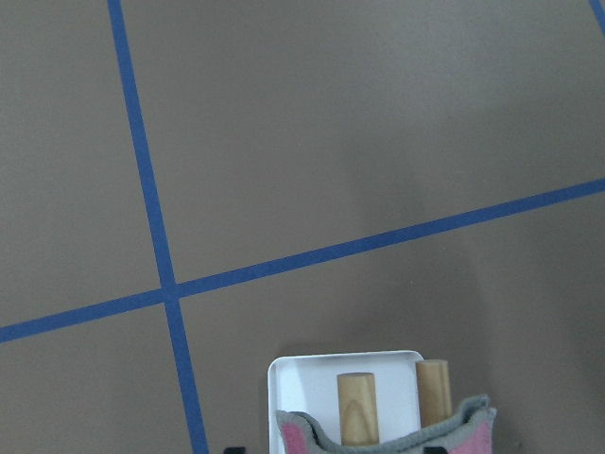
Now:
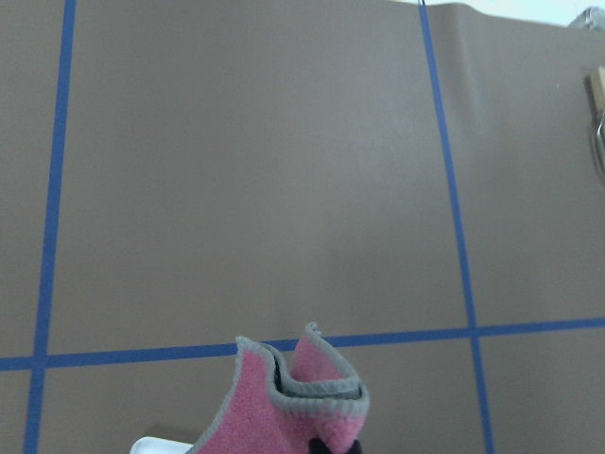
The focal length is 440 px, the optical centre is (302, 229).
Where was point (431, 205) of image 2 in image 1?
[573, 29]
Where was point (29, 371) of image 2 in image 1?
[163, 304]
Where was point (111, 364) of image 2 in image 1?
[246, 282]
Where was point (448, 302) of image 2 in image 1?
out of view
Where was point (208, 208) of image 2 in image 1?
[306, 91]
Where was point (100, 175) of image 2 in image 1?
[179, 81]
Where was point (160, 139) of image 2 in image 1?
[232, 26]
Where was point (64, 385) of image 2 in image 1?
[203, 312]
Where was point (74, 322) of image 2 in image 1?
[195, 244]
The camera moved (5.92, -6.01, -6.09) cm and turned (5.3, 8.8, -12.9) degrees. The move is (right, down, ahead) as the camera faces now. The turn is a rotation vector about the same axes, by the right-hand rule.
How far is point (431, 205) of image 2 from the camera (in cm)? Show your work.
Match in image 1: (573, 29)
Lens distortion: small
Without the rotation = (573, 29) rotated by (-5.3, -8.8, 12.9) degrees = (510, 140)
Shift in x = 510 - 431 = 79 px
Pixels from centre = 510 - 302 = 208 px
Depth = (focal length * move right - pixels from centre * move ahead) / shift = (440 * 5.92 - 208 * (-6.09)) / 79 = (2604.8 - (-1266.72)) / 79 = 3871.52 / 79 = 49.0 cm
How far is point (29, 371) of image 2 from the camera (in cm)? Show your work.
Match in image 1: (163, 304)
Lens distortion: small
Without the rotation = (163, 304) rotated by (-5.3, -8.8, 12.9) degrees = (62, 309)
Shift in y = 309 - 371 = -62 px
Pixels from centre = 309 - 229 = 80 px
Depth = (focal length * move down - pixels from centre * move ahead) / shift = (440 * (-6.01) - 80 * (-6.09)) / (-62) = (-2644.4 - (-487.2)) / (-62) = -2157.2 / (-62) = 34.8 cm
